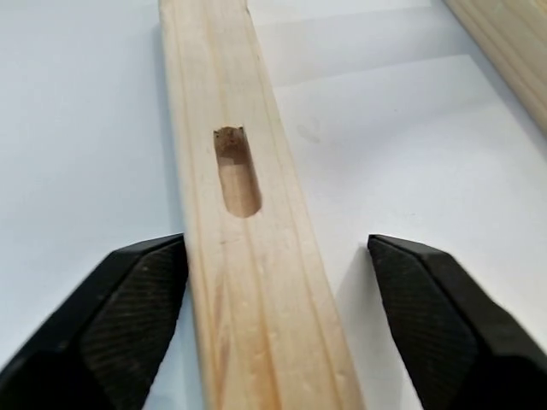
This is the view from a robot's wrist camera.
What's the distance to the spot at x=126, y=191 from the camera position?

Around 10.8 cm.

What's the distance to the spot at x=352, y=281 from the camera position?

Around 9.8 cm.

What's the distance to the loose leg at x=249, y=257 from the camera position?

Around 7.7 cm.

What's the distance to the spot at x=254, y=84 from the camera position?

Around 10.0 cm.

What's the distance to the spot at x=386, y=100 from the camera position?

Around 13.5 cm.

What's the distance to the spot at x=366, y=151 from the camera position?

Around 12.1 cm.

